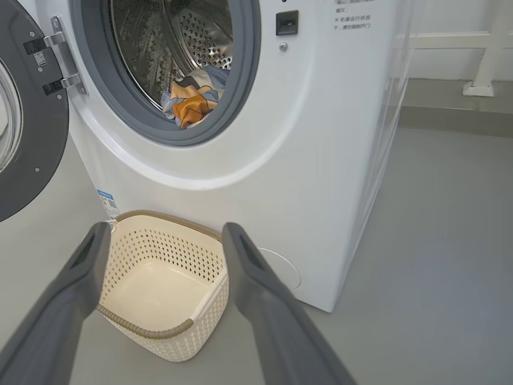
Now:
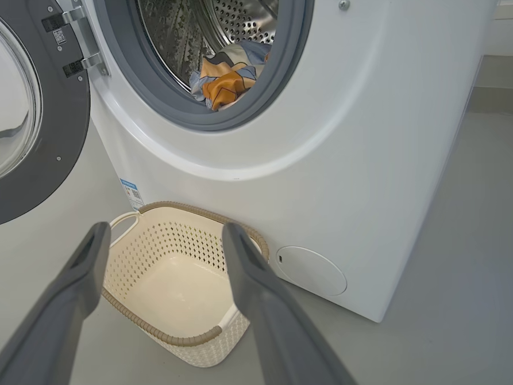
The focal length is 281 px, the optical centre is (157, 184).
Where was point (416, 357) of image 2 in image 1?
[361, 340]
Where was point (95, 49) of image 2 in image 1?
[74, 70]
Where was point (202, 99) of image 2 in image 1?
[172, 117]
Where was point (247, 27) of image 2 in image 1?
[212, 53]
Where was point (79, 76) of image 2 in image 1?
[58, 94]
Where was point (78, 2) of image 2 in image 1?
[58, 28]
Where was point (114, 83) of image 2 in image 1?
[91, 101]
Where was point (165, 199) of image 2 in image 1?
[140, 208]
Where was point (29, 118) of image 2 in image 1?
[8, 132]
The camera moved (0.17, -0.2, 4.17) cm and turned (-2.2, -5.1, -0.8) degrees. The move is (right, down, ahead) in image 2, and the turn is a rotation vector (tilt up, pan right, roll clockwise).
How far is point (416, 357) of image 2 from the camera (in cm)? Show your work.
In image 1: (361, 340)
Lens distortion: too large to triangulate
Depth by eye ≈ 34.0 cm
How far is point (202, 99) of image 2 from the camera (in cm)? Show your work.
In image 1: (172, 117)
Lens distortion: small
With the camera's turn undone = (172, 117) rotated by (2.2, 5.1, 0.8) degrees = (199, 105)
Shift in y = 105 - 99 = 6 px, too small to triangulate
Depth by eye ≈ 44.5 cm
